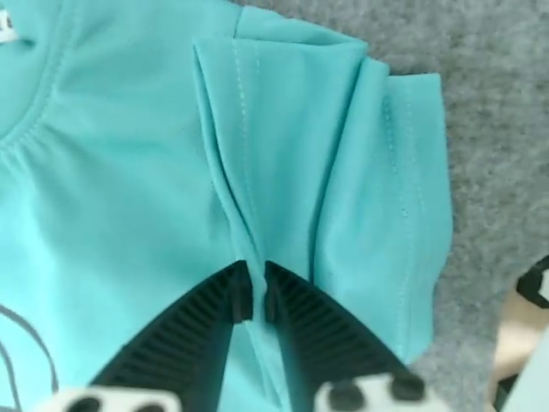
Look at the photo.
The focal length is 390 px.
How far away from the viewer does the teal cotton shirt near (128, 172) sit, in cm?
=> The depth is 14 cm.
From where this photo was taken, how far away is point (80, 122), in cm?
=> Point (80, 122) sits about 13 cm away.
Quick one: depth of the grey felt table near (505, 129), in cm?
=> Depth: 13 cm.
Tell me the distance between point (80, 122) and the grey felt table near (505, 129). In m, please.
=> About 0.14 m.
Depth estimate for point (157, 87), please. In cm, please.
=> Roughly 13 cm from the viewpoint.
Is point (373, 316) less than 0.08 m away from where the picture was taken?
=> No
